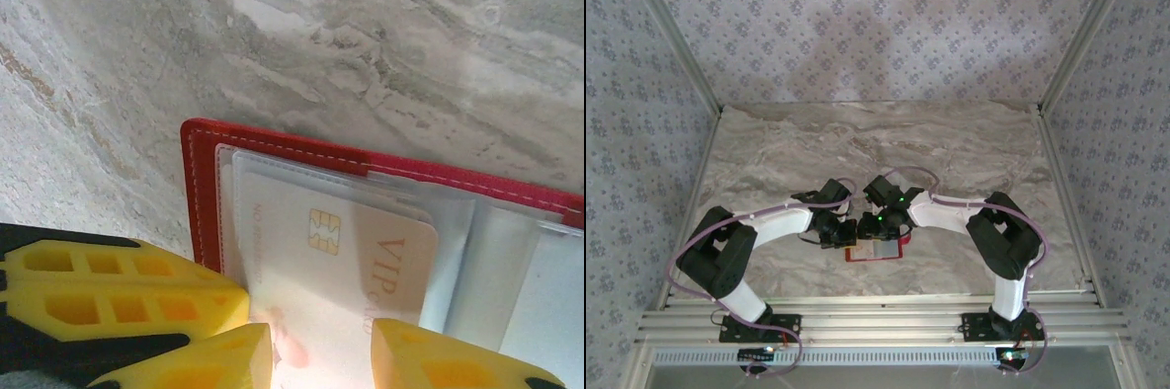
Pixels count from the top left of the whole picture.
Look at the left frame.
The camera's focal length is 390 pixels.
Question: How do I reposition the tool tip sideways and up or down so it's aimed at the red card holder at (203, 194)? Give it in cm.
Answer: Left 3.7 cm, then up 1.9 cm.

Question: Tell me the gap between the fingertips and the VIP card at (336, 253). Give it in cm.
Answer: 2.1 cm.

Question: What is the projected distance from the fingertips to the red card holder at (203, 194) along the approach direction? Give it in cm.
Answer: 4.2 cm.

